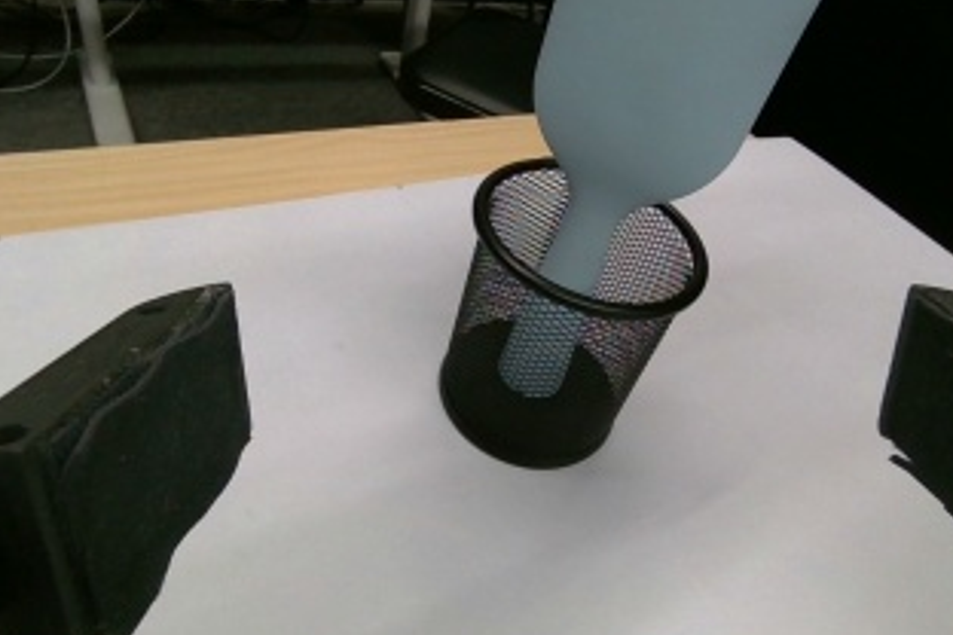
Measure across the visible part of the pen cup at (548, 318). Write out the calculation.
Actual span ≈ 7.3 cm
Endpoints: (466, 286), (648, 358)
Span in pixels = √((648 - 466)² + (358 - 286)²) = 196 px
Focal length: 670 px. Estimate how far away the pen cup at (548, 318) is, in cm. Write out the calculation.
Depth = focal length × actual span / span in pixels = 670 × 7.3 / 196 = 25.0 cm
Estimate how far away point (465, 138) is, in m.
0.503
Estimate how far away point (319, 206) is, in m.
0.371
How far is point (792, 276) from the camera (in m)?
0.440
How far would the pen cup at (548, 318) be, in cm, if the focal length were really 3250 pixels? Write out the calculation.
Depth = focal length × actual span / span in pixels = 3250 × 7.3 / 196 = 121.0 cm
